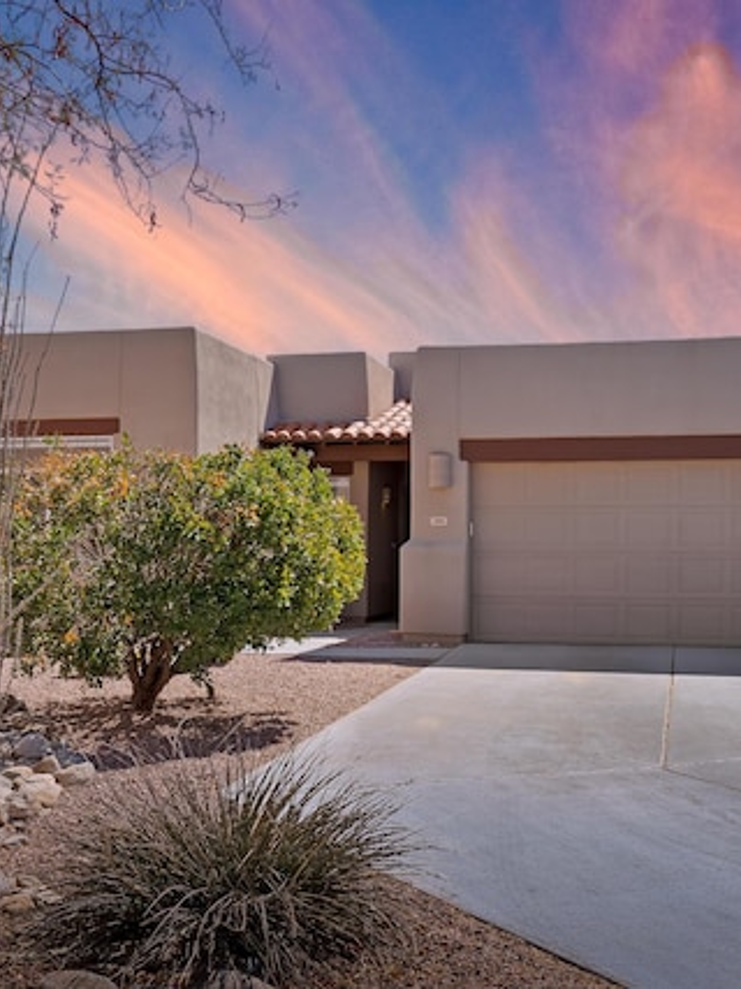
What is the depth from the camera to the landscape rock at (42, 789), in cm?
641.6
